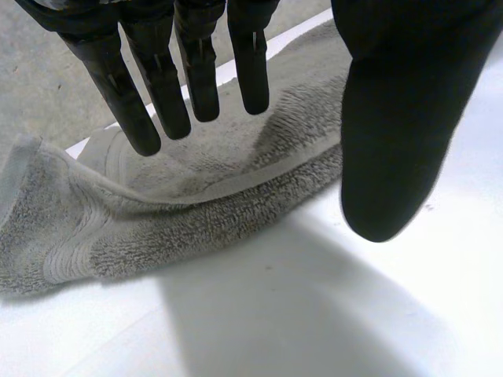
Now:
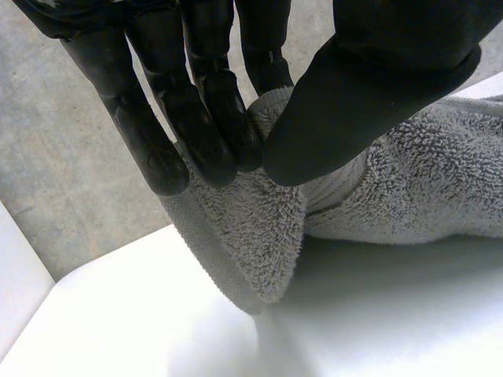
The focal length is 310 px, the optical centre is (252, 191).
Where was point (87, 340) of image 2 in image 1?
out of view
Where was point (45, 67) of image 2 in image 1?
out of view
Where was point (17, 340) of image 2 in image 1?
out of view
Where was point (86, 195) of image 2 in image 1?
out of view
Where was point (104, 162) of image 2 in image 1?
out of view
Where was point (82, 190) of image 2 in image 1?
out of view
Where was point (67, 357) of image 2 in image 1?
out of view
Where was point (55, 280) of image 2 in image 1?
out of view
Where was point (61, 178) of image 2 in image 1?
out of view
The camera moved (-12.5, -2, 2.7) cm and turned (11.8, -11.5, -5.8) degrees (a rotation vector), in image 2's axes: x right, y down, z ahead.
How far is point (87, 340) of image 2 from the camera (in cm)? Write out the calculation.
Same point in image 1: out of view, so can't triangulate
Depth by eye ≈ 36.0 cm
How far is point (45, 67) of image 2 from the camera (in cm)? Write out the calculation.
Same point in image 1: out of view, so can't triangulate
Depth by eye ≈ 51.2 cm
